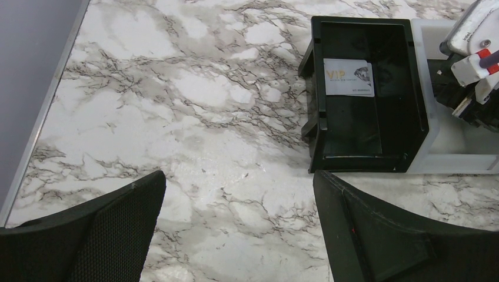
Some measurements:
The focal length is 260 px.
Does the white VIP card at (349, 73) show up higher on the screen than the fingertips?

yes

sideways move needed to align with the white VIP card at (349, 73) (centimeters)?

14.8 right

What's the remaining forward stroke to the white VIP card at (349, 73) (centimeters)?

22.7

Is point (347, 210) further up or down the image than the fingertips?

down

